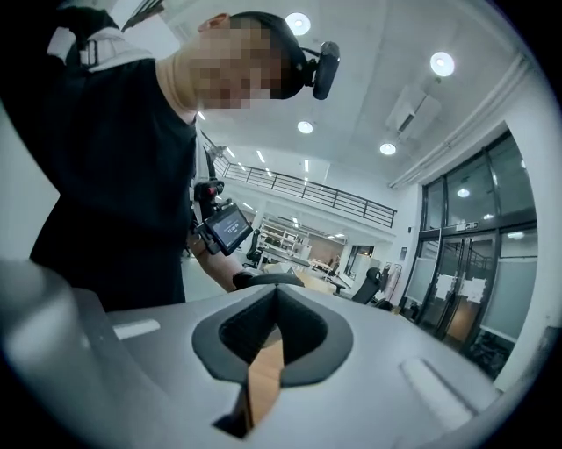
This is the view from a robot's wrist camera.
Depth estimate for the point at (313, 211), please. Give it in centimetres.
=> Roughly 435.4 cm.
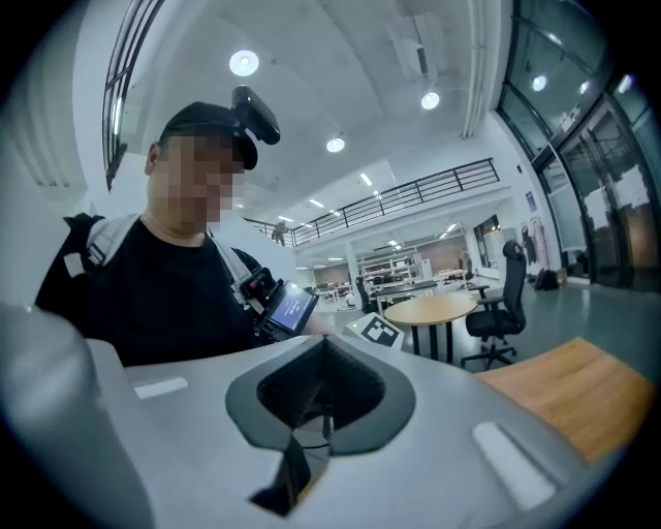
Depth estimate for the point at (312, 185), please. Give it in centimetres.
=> Roughly 468.2 cm.
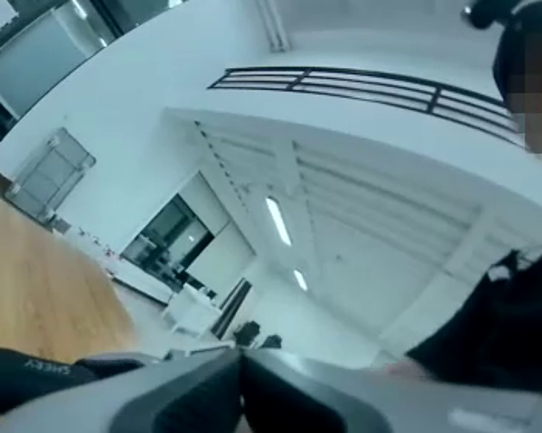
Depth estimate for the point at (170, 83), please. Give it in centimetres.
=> Roughly 277.6 cm.
